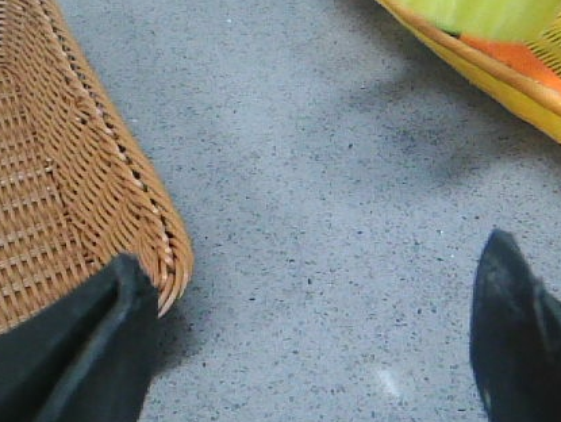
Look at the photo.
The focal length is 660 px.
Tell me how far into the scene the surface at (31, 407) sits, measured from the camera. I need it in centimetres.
7.8 cm.
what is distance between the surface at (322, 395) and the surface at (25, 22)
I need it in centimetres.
32.6 cm.
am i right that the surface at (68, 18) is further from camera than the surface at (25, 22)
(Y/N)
Y.
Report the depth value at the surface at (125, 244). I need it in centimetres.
34.1 cm.
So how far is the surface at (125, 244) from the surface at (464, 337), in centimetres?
17.9 cm.
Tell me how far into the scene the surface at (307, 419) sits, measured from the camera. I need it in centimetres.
31.9 cm.
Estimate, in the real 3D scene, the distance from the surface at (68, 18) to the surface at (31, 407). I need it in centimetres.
54.9 cm.
